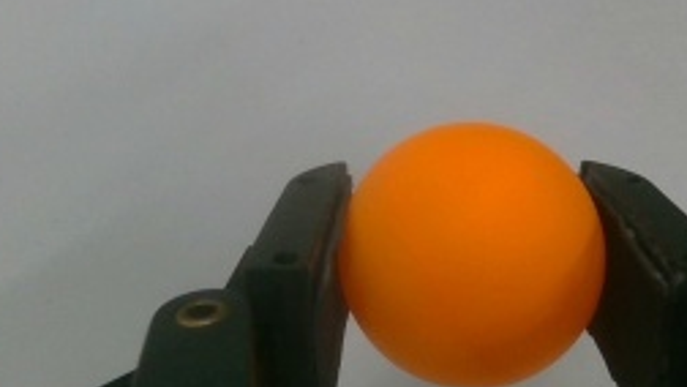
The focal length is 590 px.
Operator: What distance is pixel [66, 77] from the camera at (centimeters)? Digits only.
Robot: 20.1
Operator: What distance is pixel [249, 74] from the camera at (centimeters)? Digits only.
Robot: 21.1
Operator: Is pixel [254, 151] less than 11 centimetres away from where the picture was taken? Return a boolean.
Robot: False
